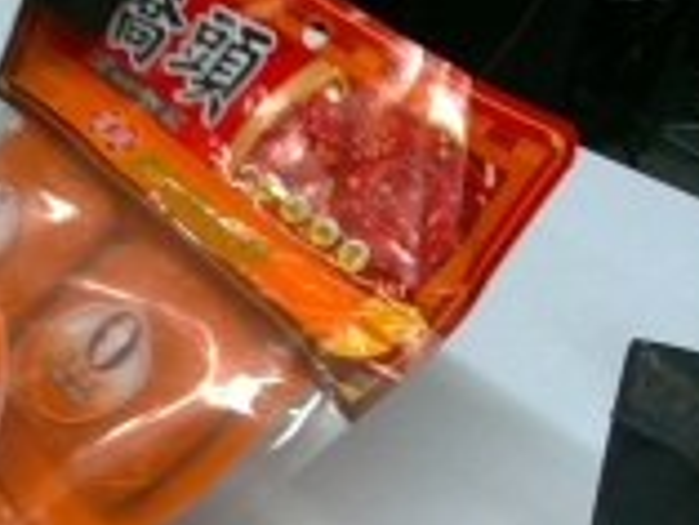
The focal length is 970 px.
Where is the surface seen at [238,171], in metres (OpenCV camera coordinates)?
(-0.033, -0.026, 0.285)

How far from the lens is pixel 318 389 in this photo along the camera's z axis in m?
0.246

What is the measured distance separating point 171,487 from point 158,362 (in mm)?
34

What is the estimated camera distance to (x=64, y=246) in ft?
0.909

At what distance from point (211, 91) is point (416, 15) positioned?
54.63 inches

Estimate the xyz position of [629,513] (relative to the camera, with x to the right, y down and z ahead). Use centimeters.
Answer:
(2.6, 2.4, 9.6)

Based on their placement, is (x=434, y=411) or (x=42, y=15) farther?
(x=434, y=411)

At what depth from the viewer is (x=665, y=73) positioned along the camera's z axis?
5.884 feet

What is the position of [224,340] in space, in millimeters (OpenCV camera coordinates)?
(-33, 20, 254)

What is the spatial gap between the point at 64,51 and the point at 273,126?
8.2 cm

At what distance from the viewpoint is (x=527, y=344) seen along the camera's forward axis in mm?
410

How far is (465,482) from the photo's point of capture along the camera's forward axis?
0.339 m

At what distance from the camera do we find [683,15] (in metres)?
1.708

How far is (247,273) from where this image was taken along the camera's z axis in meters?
0.258

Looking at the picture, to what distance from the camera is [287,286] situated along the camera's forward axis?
10.08 inches

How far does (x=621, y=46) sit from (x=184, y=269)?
1.783m

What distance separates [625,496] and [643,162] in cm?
200.5

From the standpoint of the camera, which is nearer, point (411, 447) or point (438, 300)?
point (438, 300)

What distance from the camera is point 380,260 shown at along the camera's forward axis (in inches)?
10.51

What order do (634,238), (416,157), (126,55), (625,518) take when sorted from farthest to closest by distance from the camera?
(634,238)
(126,55)
(416,157)
(625,518)

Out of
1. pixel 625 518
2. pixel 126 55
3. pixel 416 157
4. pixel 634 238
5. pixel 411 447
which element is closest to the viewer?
pixel 625 518

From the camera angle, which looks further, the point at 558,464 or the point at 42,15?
the point at 558,464

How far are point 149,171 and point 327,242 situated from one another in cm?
5.8
